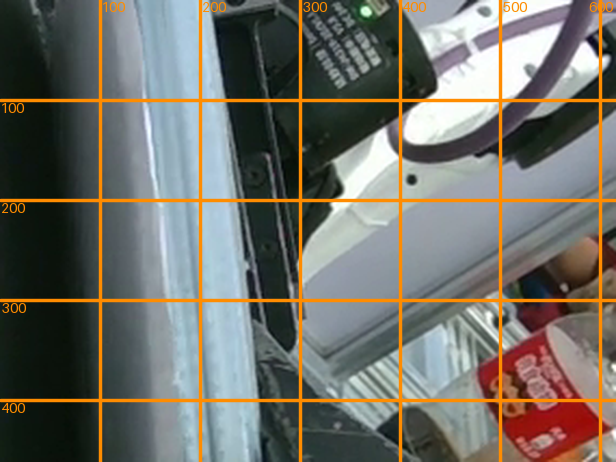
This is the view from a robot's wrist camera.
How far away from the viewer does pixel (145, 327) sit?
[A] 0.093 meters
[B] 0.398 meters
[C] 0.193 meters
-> A
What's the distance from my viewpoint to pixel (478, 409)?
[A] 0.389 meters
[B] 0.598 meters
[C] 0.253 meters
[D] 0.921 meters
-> D
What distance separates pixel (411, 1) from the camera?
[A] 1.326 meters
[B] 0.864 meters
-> B
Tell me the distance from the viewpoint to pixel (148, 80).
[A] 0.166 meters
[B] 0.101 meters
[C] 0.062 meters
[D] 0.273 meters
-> B
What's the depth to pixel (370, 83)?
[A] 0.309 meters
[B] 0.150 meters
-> A
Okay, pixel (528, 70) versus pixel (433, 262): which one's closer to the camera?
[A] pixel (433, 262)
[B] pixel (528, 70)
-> B
